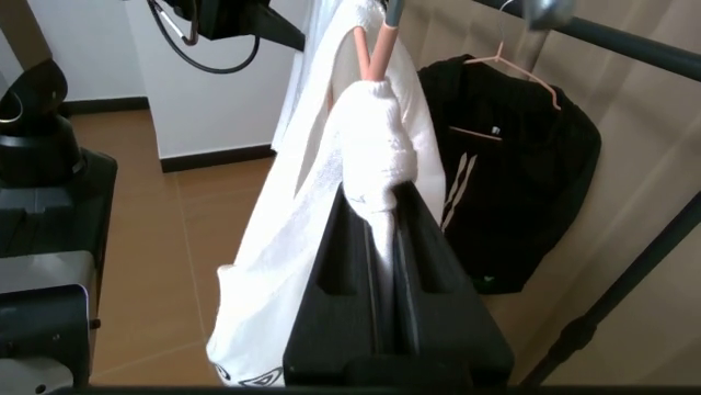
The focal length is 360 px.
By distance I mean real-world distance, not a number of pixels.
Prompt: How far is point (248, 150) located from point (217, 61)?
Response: As the crow flies, point (248, 150) to point (217, 61) is 53 centimetres.

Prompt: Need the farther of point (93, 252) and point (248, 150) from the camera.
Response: Of point (93, 252) and point (248, 150), the camera is farther from point (248, 150).

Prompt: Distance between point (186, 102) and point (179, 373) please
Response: In the real scene, point (186, 102) and point (179, 373) are separated by 124 centimetres, point to point.

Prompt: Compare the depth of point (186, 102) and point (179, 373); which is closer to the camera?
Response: Point (186, 102) and point (179, 373) differ in depth, and the closer of them is point (179, 373).

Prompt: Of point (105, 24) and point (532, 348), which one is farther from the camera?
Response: Between point (105, 24) and point (532, 348), the one that lies farther from the camera is point (105, 24).

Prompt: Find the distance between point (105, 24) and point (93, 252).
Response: From point (105, 24) to point (93, 252) it is 204 centimetres.

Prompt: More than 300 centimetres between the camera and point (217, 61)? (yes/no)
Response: No

